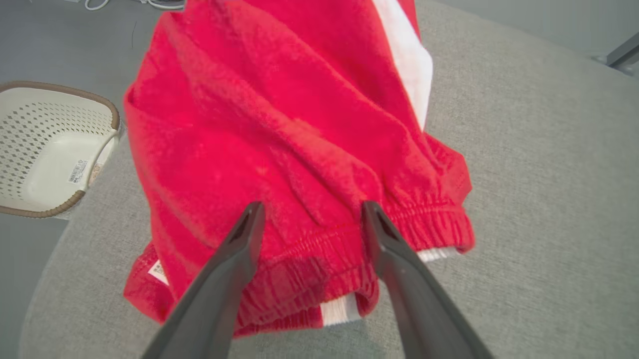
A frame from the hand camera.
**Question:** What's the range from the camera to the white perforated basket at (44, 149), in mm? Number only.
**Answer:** 551

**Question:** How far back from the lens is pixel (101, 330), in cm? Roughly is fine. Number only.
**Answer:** 14

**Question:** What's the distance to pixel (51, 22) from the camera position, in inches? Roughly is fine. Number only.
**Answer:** 30

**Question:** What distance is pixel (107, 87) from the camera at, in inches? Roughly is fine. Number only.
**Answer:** 27

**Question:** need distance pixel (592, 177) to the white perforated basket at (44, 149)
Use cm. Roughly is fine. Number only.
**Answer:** 95

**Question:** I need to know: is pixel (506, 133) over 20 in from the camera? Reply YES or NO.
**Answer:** NO

